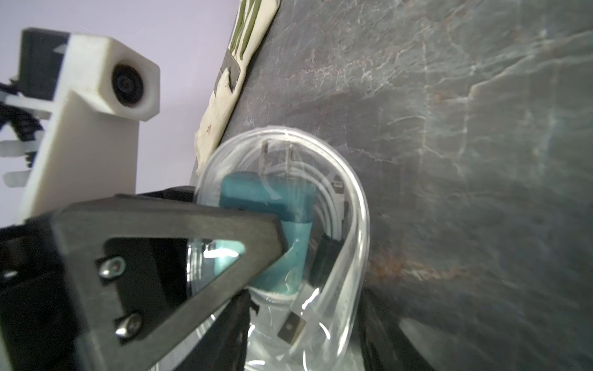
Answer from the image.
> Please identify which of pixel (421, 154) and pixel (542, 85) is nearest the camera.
Pretty sure it's pixel (542, 85).
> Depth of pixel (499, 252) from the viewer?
Estimated at 6.6 centimeters.
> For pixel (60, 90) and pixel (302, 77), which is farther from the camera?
The more distant is pixel (302, 77).
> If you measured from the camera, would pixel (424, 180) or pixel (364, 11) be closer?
That's pixel (424, 180).
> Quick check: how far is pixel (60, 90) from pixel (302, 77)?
14.2 centimeters
